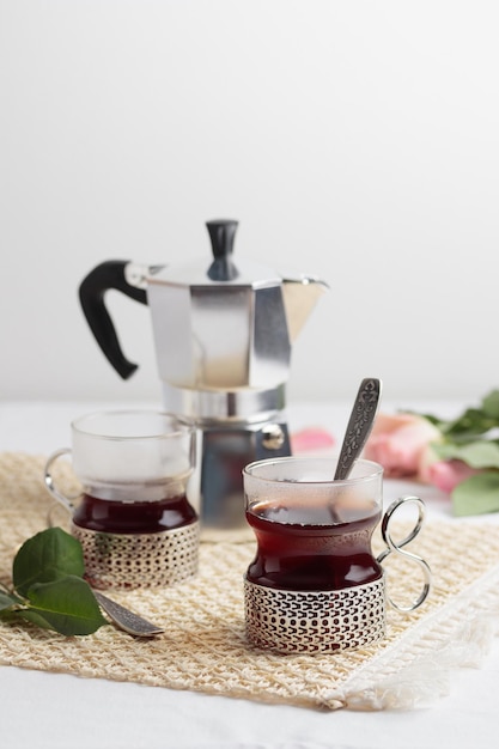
<question>I'm checking: the stovetop espresso maker at x=213, y=354 further than 0.8 m from the camera? Return a boolean.</question>
<answer>true</answer>
<question>Estimate the distance from the camera to the glass cup rim at x=311, y=481.</question>
<answer>about 0.978 m</answer>
<question>please estimate depth for the point at x=347, y=467</question>
<answer>about 0.986 m</answer>
<question>does the glass cup at x=320, y=555 sit further than 2 m away from the lens
Return a boolean.</question>
<answer>false</answer>
